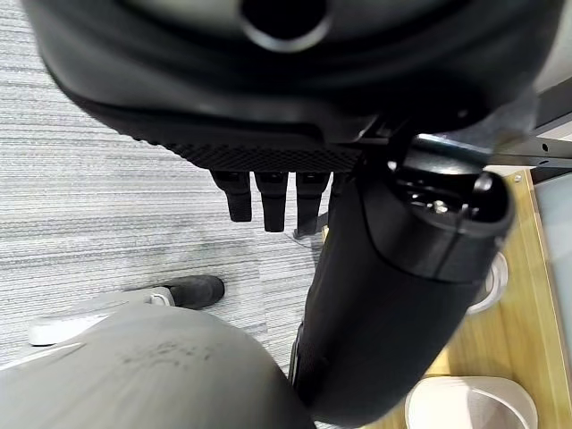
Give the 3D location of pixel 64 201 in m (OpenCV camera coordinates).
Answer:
(-0.473, -0.047, 0.543)

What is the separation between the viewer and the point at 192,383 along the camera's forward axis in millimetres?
79

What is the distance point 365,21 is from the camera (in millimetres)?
37

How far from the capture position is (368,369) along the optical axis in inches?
2.58

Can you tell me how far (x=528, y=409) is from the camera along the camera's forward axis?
38.1 cm

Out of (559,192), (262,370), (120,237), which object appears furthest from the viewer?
(120,237)

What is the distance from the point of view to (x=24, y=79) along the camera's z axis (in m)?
0.541

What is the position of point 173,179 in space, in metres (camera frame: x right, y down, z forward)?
(-0.282, -0.102, 0.606)

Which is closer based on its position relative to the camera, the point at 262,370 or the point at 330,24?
the point at 330,24

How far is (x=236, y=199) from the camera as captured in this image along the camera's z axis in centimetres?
14.1

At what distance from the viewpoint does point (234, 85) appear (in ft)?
0.149

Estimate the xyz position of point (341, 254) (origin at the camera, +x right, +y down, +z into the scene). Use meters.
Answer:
(0.009, 0.006, 0.057)

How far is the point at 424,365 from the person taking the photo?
0.203 feet

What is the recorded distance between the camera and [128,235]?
0.568 meters

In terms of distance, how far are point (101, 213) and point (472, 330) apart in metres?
0.723

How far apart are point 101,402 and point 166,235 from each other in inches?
22.32

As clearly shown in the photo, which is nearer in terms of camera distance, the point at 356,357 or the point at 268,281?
the point at 356,357

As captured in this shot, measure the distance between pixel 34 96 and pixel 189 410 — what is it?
0.765 metres

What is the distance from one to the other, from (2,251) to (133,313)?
0.471 metres

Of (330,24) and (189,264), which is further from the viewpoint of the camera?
(189,264)

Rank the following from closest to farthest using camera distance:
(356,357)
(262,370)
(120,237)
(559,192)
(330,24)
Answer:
(330,24) < (356,357) < (262,370) < (559,192) < (120,237)

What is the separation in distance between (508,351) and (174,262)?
2.107ft
